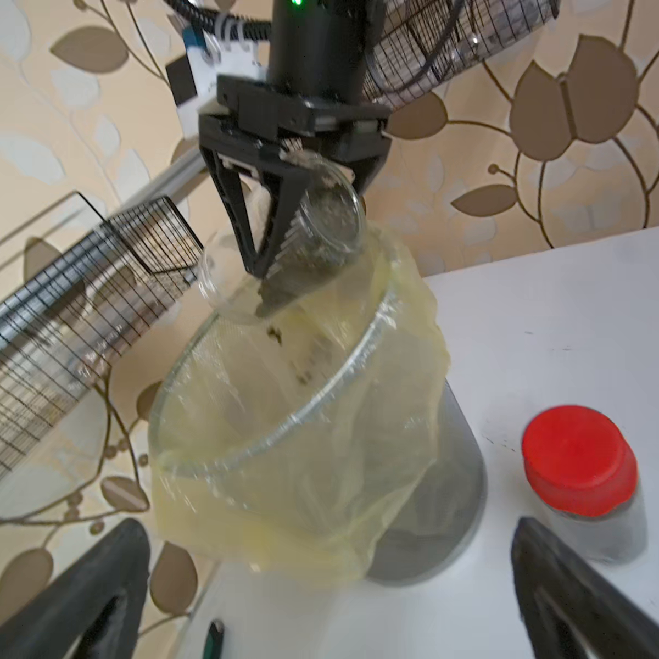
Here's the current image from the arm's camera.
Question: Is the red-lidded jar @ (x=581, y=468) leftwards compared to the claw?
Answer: No

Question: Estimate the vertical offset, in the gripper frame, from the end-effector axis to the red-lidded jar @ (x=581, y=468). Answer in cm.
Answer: 10 down

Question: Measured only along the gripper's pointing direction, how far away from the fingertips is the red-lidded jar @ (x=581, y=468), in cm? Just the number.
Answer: 12

